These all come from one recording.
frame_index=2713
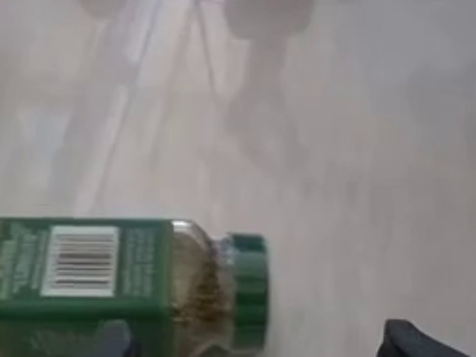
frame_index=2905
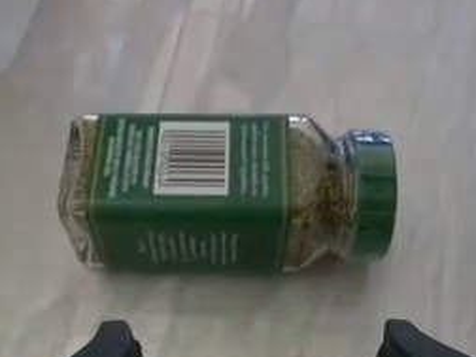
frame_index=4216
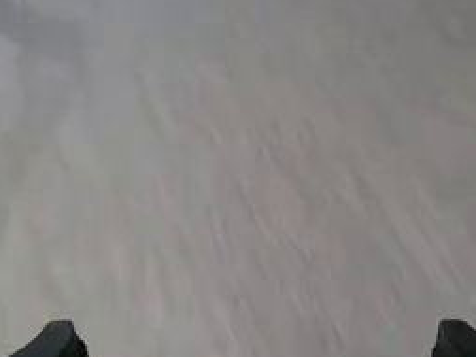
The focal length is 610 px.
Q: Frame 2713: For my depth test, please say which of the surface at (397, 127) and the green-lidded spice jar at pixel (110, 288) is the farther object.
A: surface at (397, 127)
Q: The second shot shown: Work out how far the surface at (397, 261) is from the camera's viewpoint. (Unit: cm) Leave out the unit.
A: 22.7
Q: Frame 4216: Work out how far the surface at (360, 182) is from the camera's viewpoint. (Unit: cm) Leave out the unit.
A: 27.6
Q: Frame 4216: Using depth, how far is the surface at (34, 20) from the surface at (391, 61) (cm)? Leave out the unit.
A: 18.8
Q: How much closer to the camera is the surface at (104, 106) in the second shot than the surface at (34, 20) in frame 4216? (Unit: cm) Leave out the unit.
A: 6.7
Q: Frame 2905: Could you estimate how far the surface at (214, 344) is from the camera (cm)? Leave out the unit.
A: 20.7
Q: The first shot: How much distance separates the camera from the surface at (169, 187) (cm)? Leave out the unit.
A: 28.6
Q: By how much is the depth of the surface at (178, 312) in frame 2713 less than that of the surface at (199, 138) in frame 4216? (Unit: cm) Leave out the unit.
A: 8.5
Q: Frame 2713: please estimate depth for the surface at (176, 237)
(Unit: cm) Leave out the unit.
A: 21.6
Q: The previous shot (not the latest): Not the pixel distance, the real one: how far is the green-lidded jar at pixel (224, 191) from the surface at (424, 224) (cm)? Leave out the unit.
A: 8.9
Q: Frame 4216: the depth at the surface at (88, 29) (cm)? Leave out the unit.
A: 33.0
